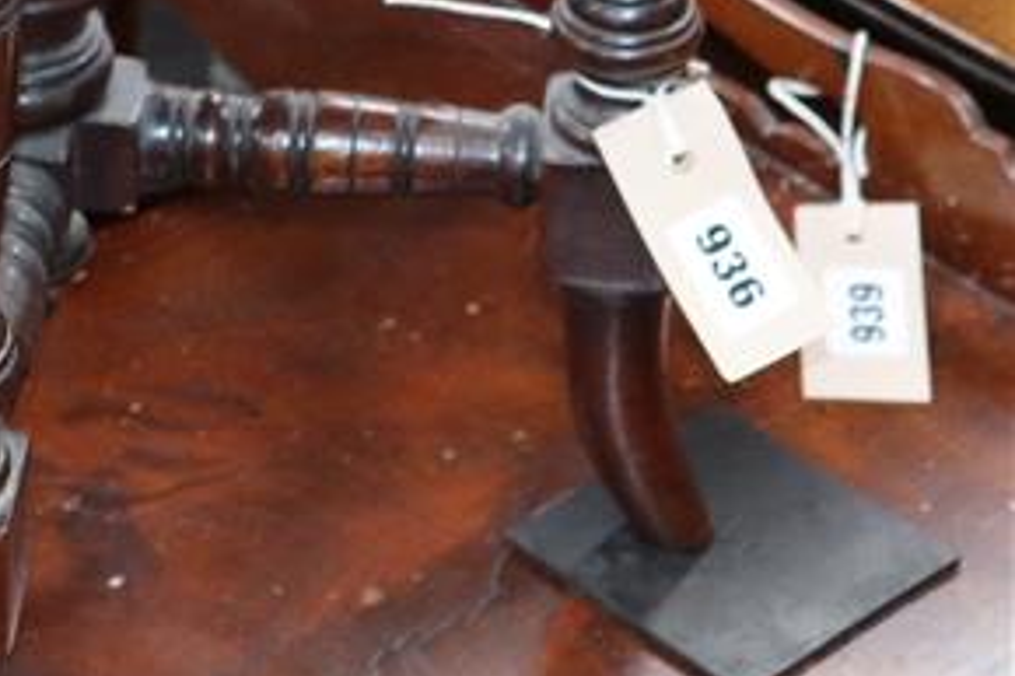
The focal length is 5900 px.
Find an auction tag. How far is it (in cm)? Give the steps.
Pixel: (712, 229)
Edges: (649, 96), (775, 359)
Size in the image = sqrt((775 - 649)^2 + (359 - 96)^2) = 292 px
True size ≈ 7.6 cm
Distance from the camera = focal length * true size / size in the image = 5900 * 7.6 / 292 = 153.6 cm
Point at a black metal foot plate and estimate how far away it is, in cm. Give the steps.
Pixel: (750, 565)
Edges: (516, 544), (953, 565)
Size in the image = sqrt((953 - 516)^2 + (565 - 544)^2) = 438 px
True size ≈ 12.0 cm
Distance from the camera = focal length * true size / size in the image = 5900 * 12.0 / 438 = 161.6 cm
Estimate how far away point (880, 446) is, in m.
1.676
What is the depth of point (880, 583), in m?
1.613
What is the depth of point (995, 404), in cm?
168.7
